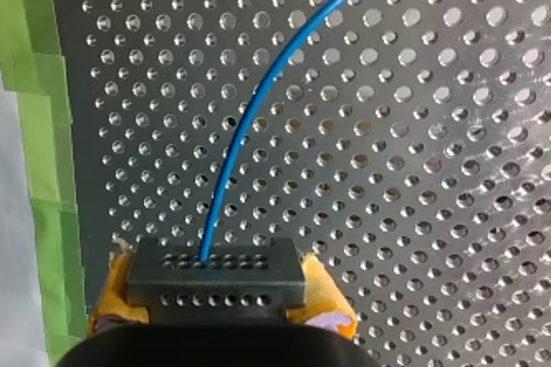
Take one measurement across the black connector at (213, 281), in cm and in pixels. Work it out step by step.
Physical span ≈ 4.4 cm
Edge pixels: (128, 281), (303, 281)
Span in the image = 303 - 128 = 175 px
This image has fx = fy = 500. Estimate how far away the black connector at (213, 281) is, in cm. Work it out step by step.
Depth = focal length · physical span / span in the image = 500 · 4.4 / 175 = 12.6 cm
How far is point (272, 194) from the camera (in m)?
0.325
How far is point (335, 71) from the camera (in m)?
0.284
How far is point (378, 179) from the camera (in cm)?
30.4
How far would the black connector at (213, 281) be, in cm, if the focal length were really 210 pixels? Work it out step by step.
Depth = focal length · physical span / span in the image = 210 · 4.4 / 175 = 5.3 cm
